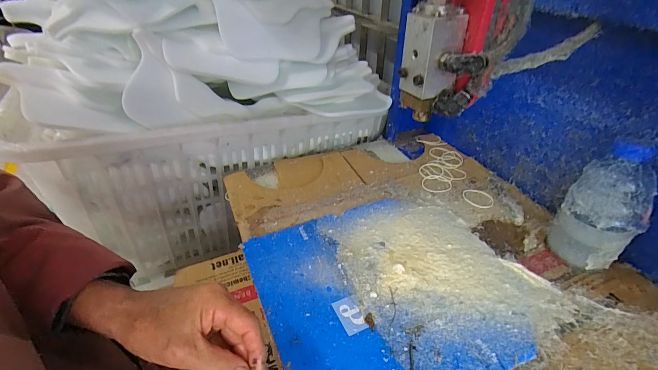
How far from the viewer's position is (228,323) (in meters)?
0.283

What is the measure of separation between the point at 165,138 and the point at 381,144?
0.444 metres

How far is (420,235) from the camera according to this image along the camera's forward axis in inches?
19.18

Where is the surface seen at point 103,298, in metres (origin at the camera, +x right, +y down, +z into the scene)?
(-0.192, 0.097, 0.275)

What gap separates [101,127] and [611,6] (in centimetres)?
68.6

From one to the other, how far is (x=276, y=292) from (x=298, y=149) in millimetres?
392

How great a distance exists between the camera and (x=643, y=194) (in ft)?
1.245

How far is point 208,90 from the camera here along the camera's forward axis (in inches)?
24.29

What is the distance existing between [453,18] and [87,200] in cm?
65.0

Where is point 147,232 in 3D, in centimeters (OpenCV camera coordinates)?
(-38.4, 10.1, 68.6)

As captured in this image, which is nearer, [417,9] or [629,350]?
[417,9]

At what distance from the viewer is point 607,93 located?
0.433 metres

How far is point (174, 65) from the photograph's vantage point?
21.89 inches

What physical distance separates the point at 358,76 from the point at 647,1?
0.486 meters

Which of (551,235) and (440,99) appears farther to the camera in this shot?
(551,235)

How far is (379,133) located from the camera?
0.779 m

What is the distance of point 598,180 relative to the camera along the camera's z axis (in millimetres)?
402

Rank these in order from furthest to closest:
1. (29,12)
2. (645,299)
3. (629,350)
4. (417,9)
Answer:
(29,12) > (645,299) > (629,350) > (417,9)

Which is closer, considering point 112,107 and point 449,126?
point 112,107

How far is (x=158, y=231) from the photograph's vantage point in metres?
0.701

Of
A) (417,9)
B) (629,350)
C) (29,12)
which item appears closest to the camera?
(417,9)

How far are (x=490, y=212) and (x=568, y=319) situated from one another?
0.194 meters

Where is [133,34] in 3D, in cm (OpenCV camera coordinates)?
(-32.5, -25.0, 53.8)
